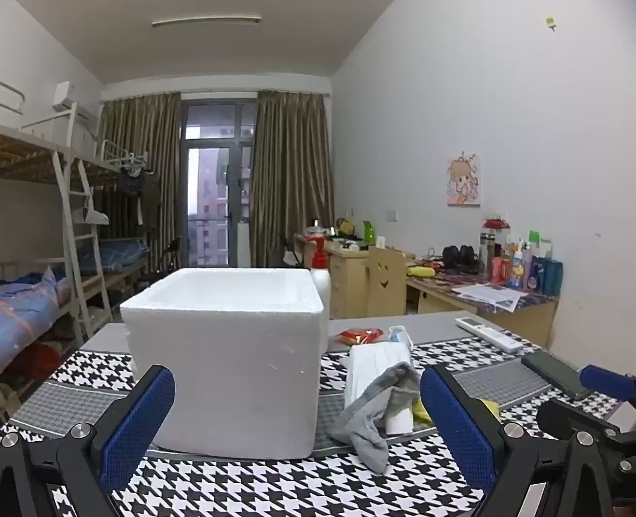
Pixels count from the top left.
<question>How far into the scene is the red packet located at x=360, y=335, counting from the camera?
A) 53 cm B) 18 cm C) 37 cm D) 26 cm</question>
<answer>A) 53 cm</answer>
<question>Checking: how far is the houndstooth table cloth located at x=275, y=504 from the grey sock located at x=372, y=408?
A) 8 cm B) 14 cm C) 24 cm</question>
<answer>B) 14 cm</answer>
<question>Which one is less deep in the scene, the houndstooth table cloth located at x=275, y=504 or the grey sock located at x=372, y=408?
A) the grey sock B) the houndstooth table cloth</question>
<answer>B) the houndstooth table cloth</answer>
<question>From where this photo was taken, how far away is pixel x=533, y=168?
A) 109 cm B) 33 cm C) 49 cm D) 73 cm</question>
<answer>A) 109 cm</answer>
